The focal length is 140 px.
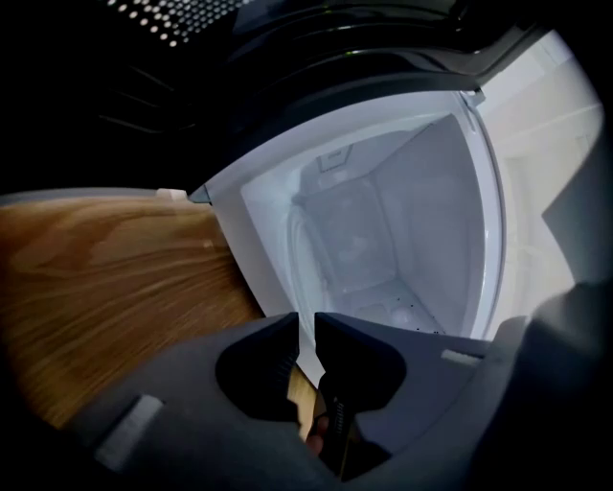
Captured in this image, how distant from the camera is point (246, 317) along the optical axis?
0.12 metres

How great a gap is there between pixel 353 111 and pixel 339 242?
30.4 centimetres

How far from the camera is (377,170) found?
255 millimetres

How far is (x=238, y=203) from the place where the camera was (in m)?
0.10

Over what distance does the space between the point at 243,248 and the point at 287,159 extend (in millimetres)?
73

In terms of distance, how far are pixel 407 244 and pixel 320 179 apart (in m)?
0.22

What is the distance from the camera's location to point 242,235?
10.6 centimetres

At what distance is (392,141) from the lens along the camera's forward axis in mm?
134

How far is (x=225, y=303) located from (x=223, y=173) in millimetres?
102

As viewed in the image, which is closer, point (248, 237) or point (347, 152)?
point (248, 237)

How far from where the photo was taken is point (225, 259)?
123 mm

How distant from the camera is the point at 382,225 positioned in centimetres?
32.6

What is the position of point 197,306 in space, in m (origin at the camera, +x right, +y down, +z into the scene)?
(-0.075, 0.044, 0.081)

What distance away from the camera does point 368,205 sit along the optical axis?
322 millimetres

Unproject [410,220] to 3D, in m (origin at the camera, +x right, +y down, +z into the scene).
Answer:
(0.183, -0.039, 0.219)

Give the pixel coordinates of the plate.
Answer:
(301, 250)

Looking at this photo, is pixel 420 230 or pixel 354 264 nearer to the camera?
pixel 420 230

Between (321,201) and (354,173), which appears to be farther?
(321,201)
